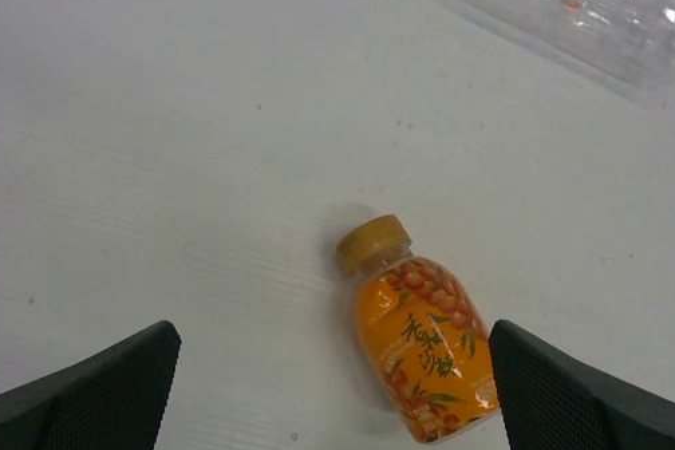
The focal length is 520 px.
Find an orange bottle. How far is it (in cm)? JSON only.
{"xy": [422, 331], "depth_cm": 25.6}
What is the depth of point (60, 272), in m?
0.263
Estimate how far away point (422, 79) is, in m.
0.334
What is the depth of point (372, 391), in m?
0.309
